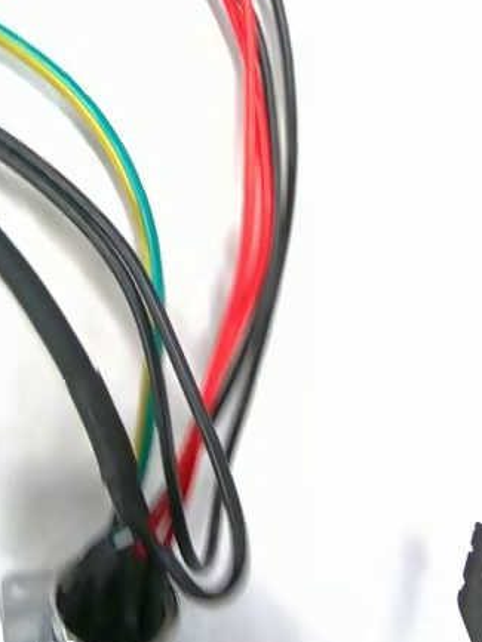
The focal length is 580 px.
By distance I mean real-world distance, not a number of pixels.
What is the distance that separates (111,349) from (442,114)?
0.292ft

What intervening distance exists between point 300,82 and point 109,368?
7.4 cm

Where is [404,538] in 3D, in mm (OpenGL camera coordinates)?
(37, -50, -137)

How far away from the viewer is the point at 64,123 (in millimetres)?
117

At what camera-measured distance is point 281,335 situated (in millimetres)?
126

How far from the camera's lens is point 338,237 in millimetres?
125

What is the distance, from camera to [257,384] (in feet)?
0.42

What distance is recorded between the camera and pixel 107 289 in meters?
0.12

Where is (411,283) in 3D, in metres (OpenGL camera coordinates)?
(0.037, 0.008, -0.128)

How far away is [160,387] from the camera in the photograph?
0.395 feet

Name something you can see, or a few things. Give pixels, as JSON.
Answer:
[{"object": "wire harness", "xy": [252, 181]}]

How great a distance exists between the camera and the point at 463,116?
12.9cm

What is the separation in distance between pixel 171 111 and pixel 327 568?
10.7cm

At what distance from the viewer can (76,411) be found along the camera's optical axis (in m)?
0.12

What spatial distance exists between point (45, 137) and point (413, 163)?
0.08m
